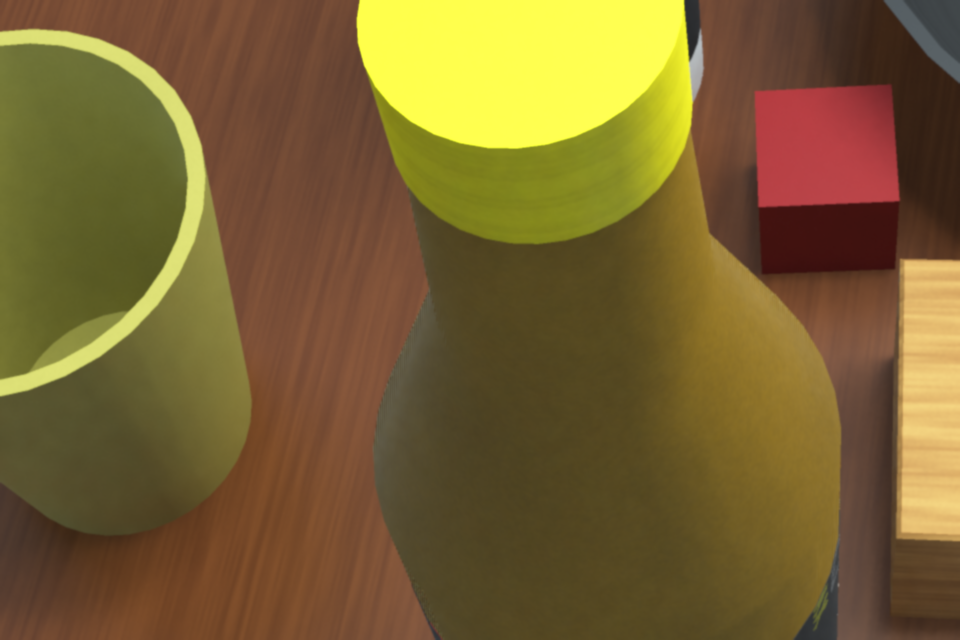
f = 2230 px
Q: Relative to the camera, is the spot at (163, 478) farther off than the spot at (652, 573)?
A: Yep
Q: Now determine: the cup at (85, 268) or the spot at (737, 437), which is farther from the camera?
A: The cup at (85, 268)
Q: Need the farther of the cube at (827, 179) and the spot at (607, 564) from the camera.
A: The cube at (827, 179)
Q: How far from the camera would you say the spot at (627, 220) is?
A: Approximately 21.4cm
Q: Depth of the spot at (212, 436) from the viewer?
A: Approximately 42.4cm
Q: how far away is the spot at (19, 285) from the camera in this shot
A: Approximately 44.3cm
